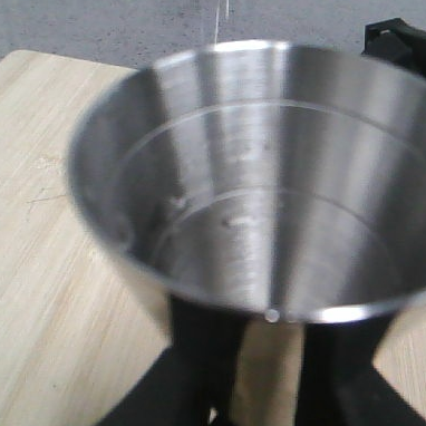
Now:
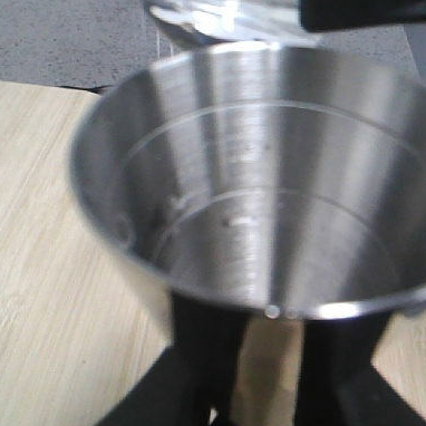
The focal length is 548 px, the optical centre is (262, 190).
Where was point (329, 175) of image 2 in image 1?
moved
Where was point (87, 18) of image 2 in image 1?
[170, 14]
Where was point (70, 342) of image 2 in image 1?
hidden
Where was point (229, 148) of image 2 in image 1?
moved
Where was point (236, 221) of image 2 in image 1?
moved
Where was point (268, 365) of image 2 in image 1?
on the gripper
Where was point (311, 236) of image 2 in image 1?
moved
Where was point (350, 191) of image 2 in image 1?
moved
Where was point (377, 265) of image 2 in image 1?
on the gripper
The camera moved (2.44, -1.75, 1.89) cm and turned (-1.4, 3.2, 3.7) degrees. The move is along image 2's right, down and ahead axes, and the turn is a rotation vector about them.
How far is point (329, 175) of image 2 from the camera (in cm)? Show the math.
Same point in image 1: it moved, so can't triangulate
Depth ≈ 10.8 cm
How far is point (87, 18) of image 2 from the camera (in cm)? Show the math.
Same point in image 1: (170, 14)
Lens distortion: small
With the camera's turn undone = (170, 14) rotated by (1.4, -3.2, -3.7) degrees = (125, 4)
Disparity in x = 125 − 87 = 38 px
Pixels from centre = 125 − 262 = -137 px
Depth = (focal length × move right − pixels from centre × move ahead) / disparity = (548 × 2.44 − (-137) × 1.89) / 38 = (1337.12 − (-258.93)) / 38 = 1596.05 / 38 = 42.0 cm
